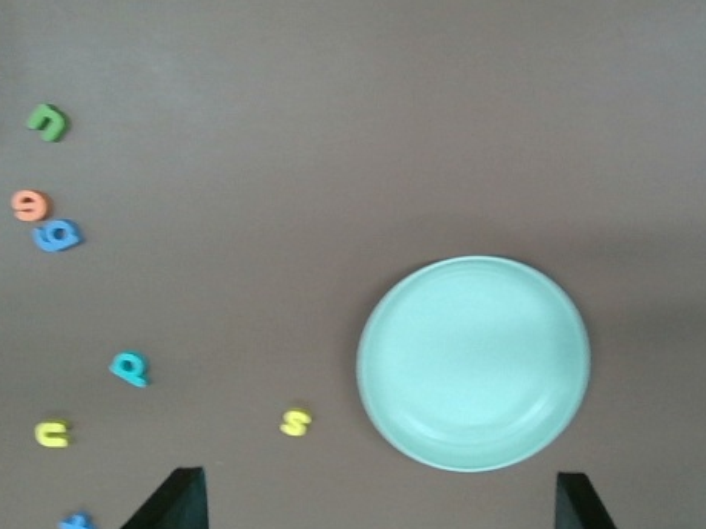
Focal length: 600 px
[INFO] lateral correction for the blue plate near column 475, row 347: right
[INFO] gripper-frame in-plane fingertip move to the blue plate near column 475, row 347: right 5.8cm, down 5.2cm
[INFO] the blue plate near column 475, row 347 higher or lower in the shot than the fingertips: higher
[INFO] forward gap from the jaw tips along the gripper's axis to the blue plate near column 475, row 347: 36.1cm
